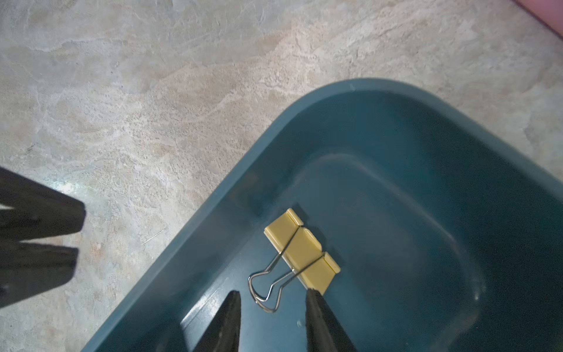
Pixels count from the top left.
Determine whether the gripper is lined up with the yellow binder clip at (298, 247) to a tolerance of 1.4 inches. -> yes
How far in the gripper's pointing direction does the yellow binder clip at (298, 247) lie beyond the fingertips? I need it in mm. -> 40
